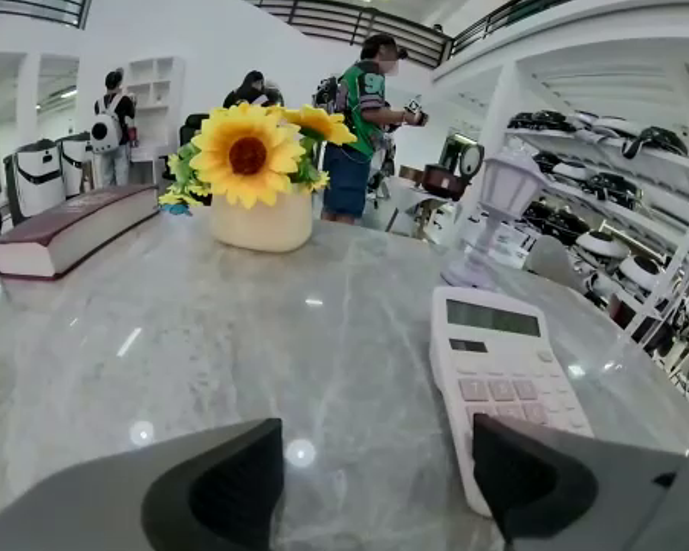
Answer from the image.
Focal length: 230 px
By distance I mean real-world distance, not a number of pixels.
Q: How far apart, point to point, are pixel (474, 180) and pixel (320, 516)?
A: 286.4 centimeters
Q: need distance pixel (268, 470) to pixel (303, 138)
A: 29.3 centimeters
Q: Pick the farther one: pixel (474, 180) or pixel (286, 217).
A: pixel (474, 180)
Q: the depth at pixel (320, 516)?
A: 6.3 centimeters
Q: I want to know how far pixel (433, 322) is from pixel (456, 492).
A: 10.3 centimeters
